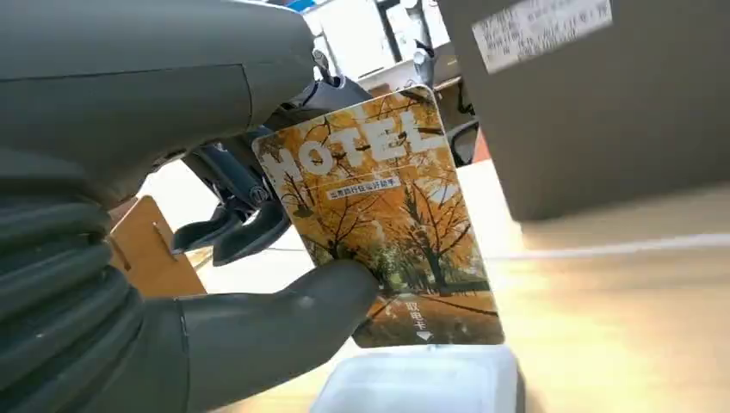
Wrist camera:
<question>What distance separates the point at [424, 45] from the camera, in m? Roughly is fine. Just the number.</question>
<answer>1.9</answer>
